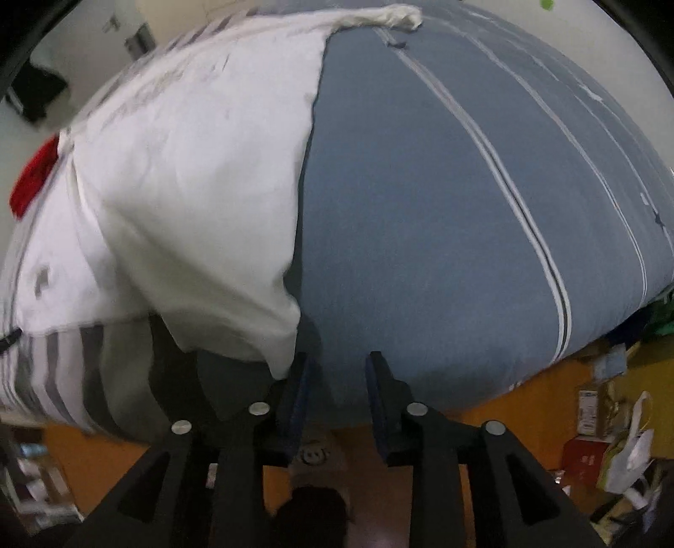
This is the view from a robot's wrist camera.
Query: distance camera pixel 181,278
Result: 0.123m
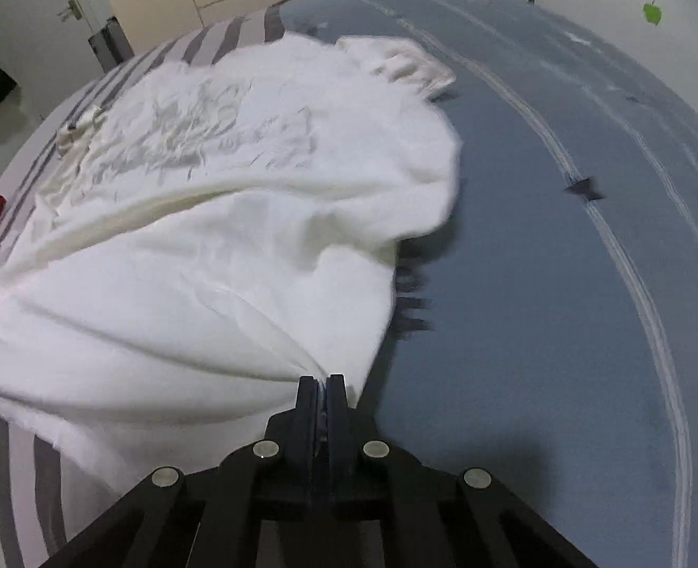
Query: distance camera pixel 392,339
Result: 0.165m
